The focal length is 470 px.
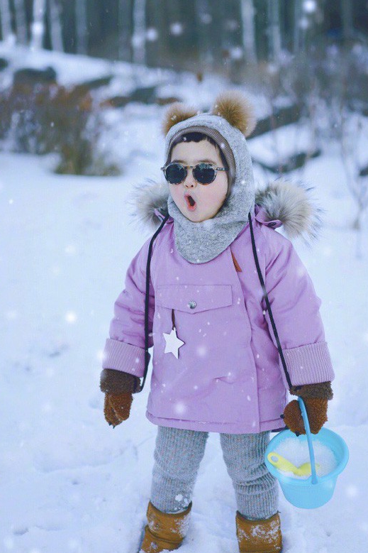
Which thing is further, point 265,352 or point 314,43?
point 314,43

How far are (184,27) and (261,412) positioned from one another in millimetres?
20349

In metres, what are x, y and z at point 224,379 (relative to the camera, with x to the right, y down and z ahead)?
(0.13, 0.33, 1.51)

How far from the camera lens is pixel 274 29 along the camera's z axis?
1359cm

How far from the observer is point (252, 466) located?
1.59m

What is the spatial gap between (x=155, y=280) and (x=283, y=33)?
1819 centimetres

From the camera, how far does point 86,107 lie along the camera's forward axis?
5.65 m

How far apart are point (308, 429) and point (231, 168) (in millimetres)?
835

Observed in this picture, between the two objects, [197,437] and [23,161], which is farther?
[23,161]

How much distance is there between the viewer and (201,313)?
152 centimetres

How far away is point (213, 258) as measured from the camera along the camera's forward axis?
4.91ft

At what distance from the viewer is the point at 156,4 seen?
1913cm

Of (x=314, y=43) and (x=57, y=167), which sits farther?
(x=314, y=43)

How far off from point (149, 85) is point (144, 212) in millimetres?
9596

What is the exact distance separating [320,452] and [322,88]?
679 cm

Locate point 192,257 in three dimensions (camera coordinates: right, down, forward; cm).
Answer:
(3, -6, 150)

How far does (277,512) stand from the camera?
1.65 meters

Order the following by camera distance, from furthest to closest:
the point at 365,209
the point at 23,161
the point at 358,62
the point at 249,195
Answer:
the point at 358,62
the point at 23,161
the point at 365,209
the point at 249,195

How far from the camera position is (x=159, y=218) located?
69.3 inches

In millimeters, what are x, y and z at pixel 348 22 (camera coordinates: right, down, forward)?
(5981, -9229, 16684)

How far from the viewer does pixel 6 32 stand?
54.5 ft

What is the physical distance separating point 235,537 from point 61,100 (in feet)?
17.8

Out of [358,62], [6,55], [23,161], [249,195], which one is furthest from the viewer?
[6,55]
